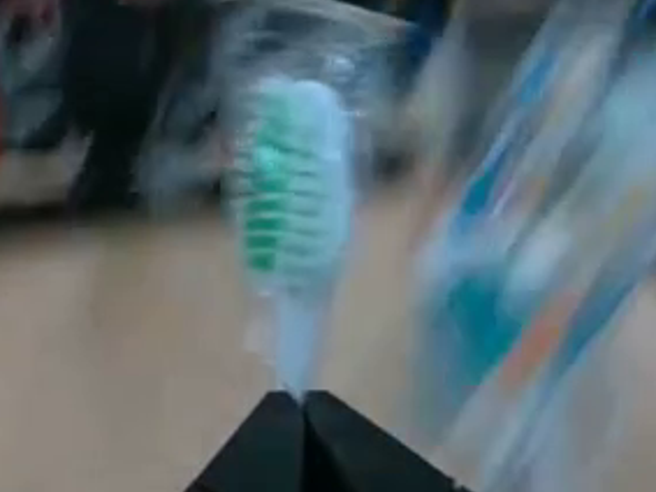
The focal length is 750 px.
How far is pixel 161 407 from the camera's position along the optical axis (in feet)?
1.284

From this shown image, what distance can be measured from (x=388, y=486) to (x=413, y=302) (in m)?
0.419

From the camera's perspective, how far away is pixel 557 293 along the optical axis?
34.0 cm

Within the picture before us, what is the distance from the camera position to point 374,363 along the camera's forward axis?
0.430 metres

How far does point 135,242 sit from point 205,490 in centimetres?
51.1

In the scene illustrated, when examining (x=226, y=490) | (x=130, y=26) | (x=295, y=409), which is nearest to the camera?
(x=226, y=490)

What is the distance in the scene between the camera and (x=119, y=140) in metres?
0.614

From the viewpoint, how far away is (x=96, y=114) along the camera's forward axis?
598 mm

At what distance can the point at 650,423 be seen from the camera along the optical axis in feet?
1.280

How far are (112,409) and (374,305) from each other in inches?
7.16

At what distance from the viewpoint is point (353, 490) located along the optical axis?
0.075 m

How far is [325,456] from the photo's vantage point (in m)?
0.083

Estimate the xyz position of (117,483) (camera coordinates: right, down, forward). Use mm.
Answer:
(-100, 113, 340)

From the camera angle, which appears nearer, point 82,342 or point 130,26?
point 82,342

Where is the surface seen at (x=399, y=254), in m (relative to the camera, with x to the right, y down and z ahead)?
(0.049, 0.007, 0.549)

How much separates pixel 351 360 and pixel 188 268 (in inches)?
6.16

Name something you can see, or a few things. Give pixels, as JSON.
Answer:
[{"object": "green-bristled toothbrush", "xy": [293, 196]}]

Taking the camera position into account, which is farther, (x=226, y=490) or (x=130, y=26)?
(x=130, y=26)
